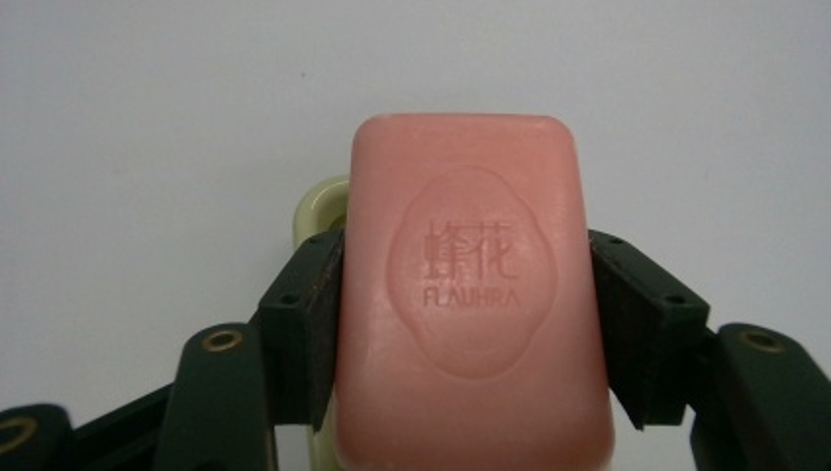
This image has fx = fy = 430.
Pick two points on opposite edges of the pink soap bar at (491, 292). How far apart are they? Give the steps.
Real size ≈ 4.7 cm
Edges: (343, 292), (592, 292)
Size in pixels = 592 - 343 = 249 px
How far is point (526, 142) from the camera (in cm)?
8.7
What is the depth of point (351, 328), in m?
0.08
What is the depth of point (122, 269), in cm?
16.8
